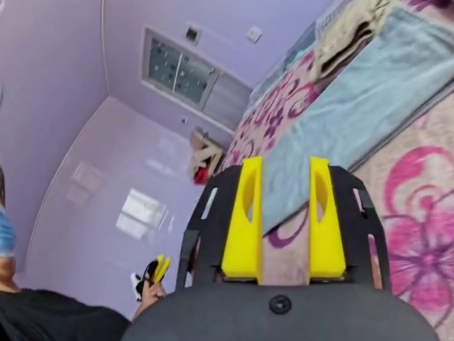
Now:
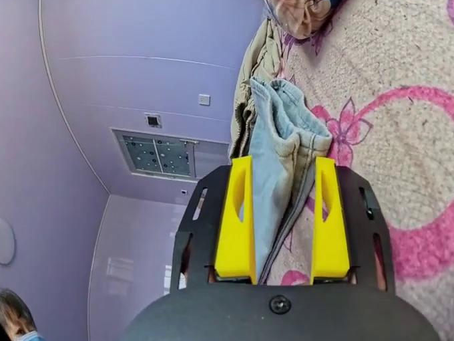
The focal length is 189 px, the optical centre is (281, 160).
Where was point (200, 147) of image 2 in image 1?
[223, 81]
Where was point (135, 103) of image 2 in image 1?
[182, 12]
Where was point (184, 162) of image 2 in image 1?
[199, 90]
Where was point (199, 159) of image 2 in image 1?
[216, 93]
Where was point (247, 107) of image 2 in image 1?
[370, 27]
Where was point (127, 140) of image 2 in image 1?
[155, 45]
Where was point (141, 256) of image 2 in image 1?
[115, 167]
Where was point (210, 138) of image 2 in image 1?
[239, 76]
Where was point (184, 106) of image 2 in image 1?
[231, 33]
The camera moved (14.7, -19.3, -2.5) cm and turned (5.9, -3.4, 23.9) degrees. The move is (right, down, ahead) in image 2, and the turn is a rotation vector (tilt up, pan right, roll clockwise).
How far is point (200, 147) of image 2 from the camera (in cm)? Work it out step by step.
Match in image 1: (223, 81)
Lens distortion: too large to triangulate
Depth by eye ≈ 186.7 cm
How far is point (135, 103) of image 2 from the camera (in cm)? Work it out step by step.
Match in image 1: (182, 12)
Lens distortion: too large to triangulate
Depth by eye ≈ 133.8 cm
